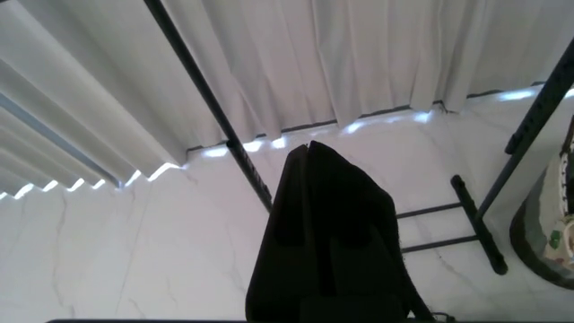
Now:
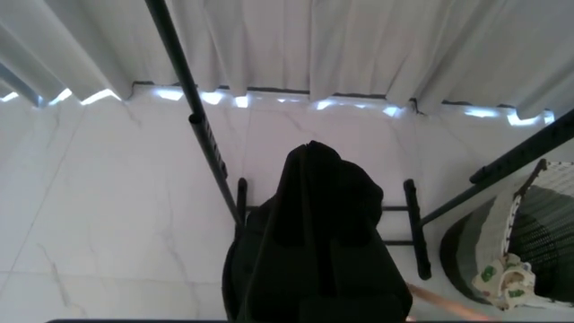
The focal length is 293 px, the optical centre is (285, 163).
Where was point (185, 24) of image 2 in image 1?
[218, 91]
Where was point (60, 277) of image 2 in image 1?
out of view
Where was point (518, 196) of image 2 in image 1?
[564, 154]
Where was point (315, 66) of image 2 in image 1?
[334, 96]
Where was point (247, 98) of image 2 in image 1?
[283, 139]
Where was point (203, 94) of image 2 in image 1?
[243, 144]
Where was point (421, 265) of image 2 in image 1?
[492, 258]
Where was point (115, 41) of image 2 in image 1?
[168, 120]
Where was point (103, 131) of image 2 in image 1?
[169, 195]
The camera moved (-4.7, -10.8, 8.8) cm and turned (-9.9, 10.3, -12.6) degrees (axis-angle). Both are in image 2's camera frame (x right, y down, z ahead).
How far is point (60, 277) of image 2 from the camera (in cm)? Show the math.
Same point in image 1: out of view, so can't triangulate
Estimated depth ≈ 105.7 cm
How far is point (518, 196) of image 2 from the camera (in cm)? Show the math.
Same point in image 1: (564, 154)
Lens distortion: small
With the camera's turn undone = (564, 154) rotated by (9.9, -10.3, 12.6) degrees = (479, 156)
Disparity in y = 156 - 196 = -40 px
Pixels from centre = 156 - 163 = -7 px
Depth = (focal length × move down - pixels from centre × move ahead) / disparity = (293 × (-10.8) - (-7) × 8.8) / (-40) = (-3164.4 - (-61.6)) / (-40) = -3102.8 / (-40) = 77.6 cm
